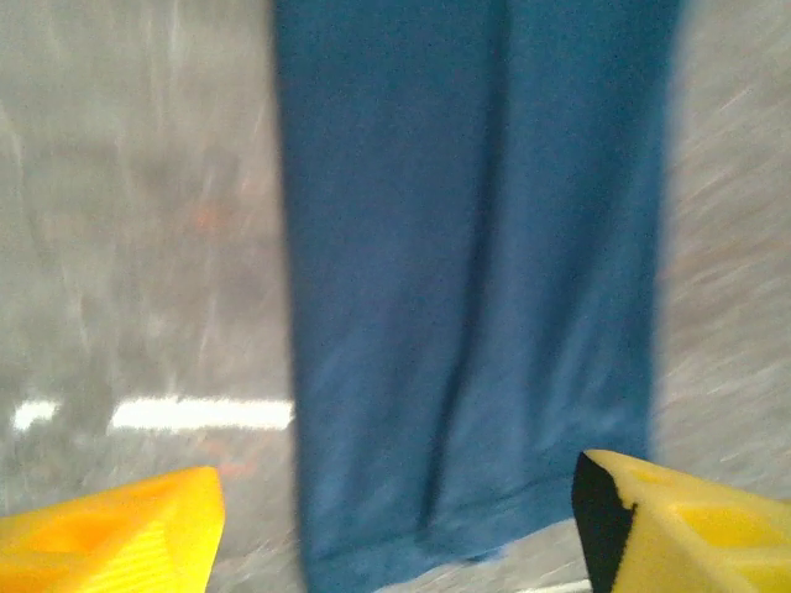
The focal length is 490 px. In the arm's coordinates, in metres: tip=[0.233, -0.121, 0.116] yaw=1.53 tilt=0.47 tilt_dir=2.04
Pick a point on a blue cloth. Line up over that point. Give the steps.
Blue cloth: pixel (473, 142)
Spot straight below the gripper: (287, 330)
Gap right in the image: about 0.082 m
Gap up in the image: about 0.071 m
Image right, in the arm's axes = (cos(yaw), sin(yaw)) = (cos(1.53), sin(1.53)) = (0.041, 0.999)
Image up, in the arm's axes = (-sin(yaw), cos(yaw)) = (-0.999, 0.041)
Move = gap right * image right + gap up * image up = 0.082 * (0.041, 0.999) + 0.071 * (-0.999, 0.041) = (-0.068, 0.085) m
Target = tip + move = (0.233, -0.121) + (-0.068, 0.085) = (0.165, -0.036) m
Distance to move = sqrt((-0.068)^2 + 0.085^2) = 0.109 m
Lined up to begin with (within 0.02 m)? 0.109 >= 0.02, so no
